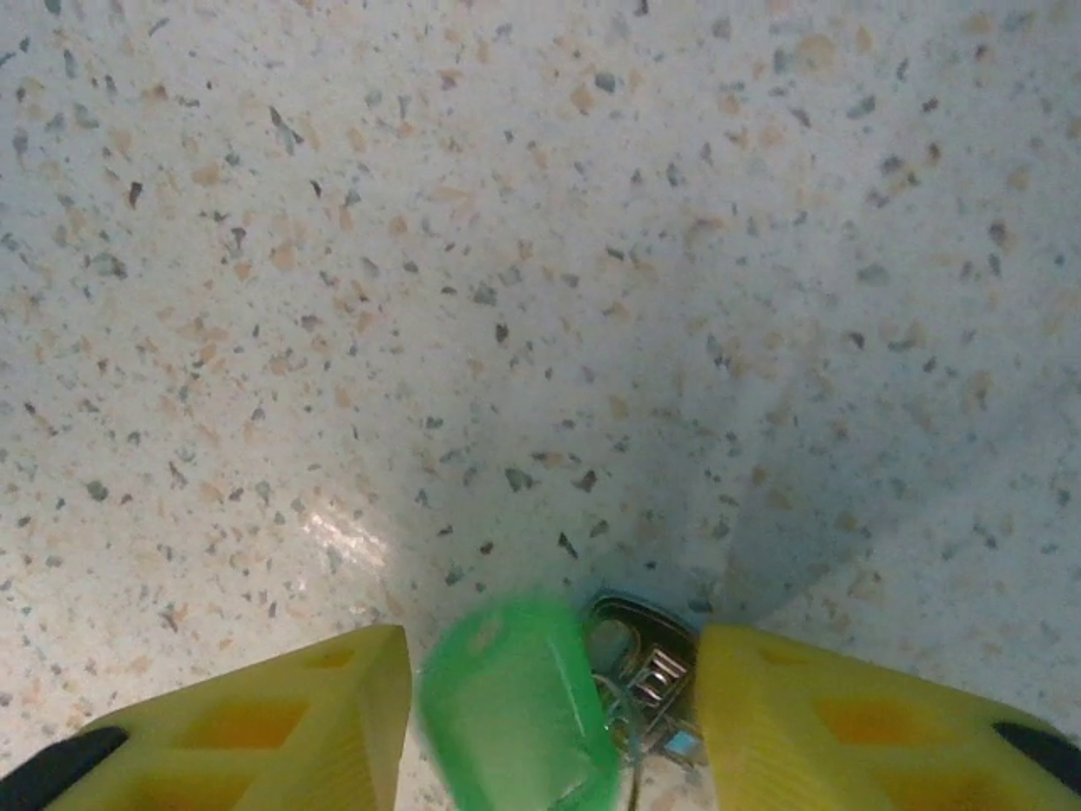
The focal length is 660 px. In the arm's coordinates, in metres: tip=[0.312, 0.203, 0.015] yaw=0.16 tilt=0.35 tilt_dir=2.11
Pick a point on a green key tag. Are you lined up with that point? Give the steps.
Green key tag: at (516, 700)
Where the gripper would land: (554, 650)
Error right in the image ≈ -0.005 m
Error up in the image ≈ -0.008 m
Image right, in the arm's axes = (cos(yaw), sin(yaw)) = (cos(0.16), sin(0.16)) = (0.987, 0.159)
Image up, in the arm's axes = (-sin(yaw), cos(yaw)) = (-0.159, 0.987)
Move = error right · image right + error up · image up = -0.005 · (0.987, 0.159) + (-0.008) · (-0.159, 0.987) = (-0.004, -0.009) m
New position = tip + move = (0.312, 0.203) + (-0.004, -0.009) = (0.308, 0.194) m
Distance to move = √((-0.004)² + (-0.009)²) = 0.010 m
Lined up (within 0.02 m)? 0.010 < 0.02, so yes
